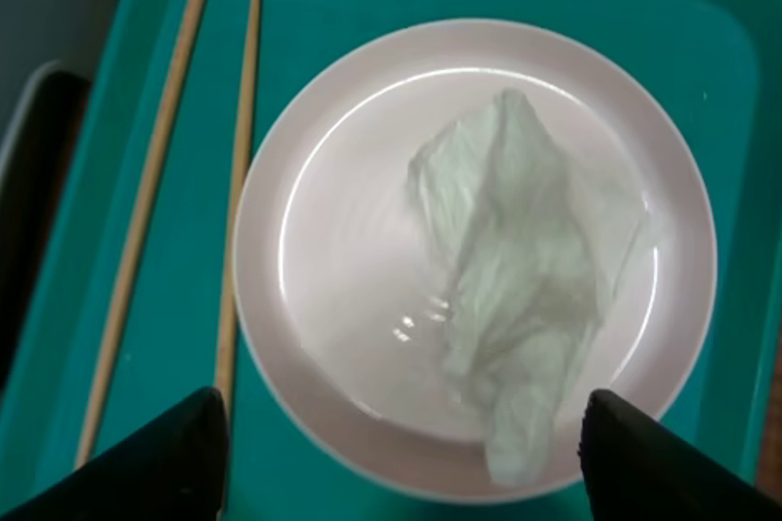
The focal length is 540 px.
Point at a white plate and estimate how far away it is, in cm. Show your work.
Position in the image: (338, 277)
Edge pixels: (282, 405), (662, 111)
Size in pixels = sqrt((662 - 282)^2 + (405 - 111)^2) = 480 px
Physical size ≈ 18.1 cm
Depth = focal length * physical size / size in pixels = 540 * 18.1 / 480 = 20.4 cm
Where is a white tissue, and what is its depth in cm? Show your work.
Position in the image: (491, 170)
Edge pixels: (494, 101), (557, 409)
Size in pixels = sqrt((557 - 494)^2 + (409 - 101)^2) = 314 px
Physical size ≈ 12.2 cm
Depth = focal length * physical size / size in pixels = 540 * 12.2 / 314 = 21.0 cm
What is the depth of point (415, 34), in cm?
21.7
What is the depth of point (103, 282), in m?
0.25
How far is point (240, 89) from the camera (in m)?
0.25
